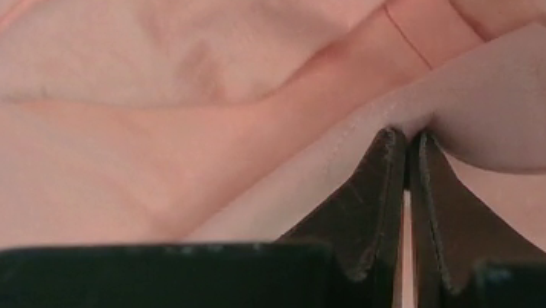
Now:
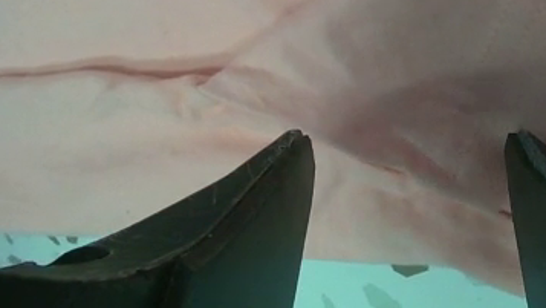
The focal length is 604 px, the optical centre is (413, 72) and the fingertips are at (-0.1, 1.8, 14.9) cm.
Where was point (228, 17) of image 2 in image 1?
[112, 230]
